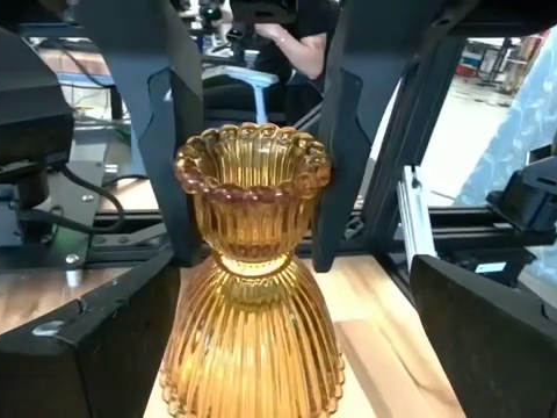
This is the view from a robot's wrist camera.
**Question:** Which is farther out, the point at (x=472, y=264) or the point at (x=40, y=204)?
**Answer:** the point at (x=472, y=264)

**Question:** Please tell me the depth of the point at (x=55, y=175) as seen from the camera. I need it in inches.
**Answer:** 16 inches

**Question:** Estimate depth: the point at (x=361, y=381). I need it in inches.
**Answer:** 11 inches

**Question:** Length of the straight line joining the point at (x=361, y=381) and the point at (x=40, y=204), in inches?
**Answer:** 12 inches

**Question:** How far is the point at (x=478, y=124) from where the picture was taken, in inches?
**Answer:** 133 inches

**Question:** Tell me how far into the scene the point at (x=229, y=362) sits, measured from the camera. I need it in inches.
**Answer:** 4 inches

